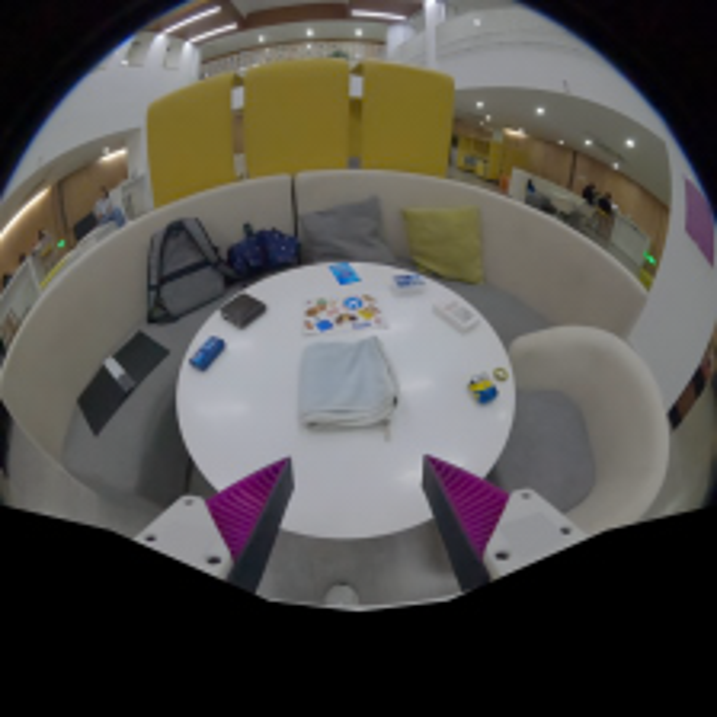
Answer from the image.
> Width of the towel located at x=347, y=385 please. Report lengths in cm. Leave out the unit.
18.8
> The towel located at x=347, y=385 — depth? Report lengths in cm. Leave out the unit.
55.8
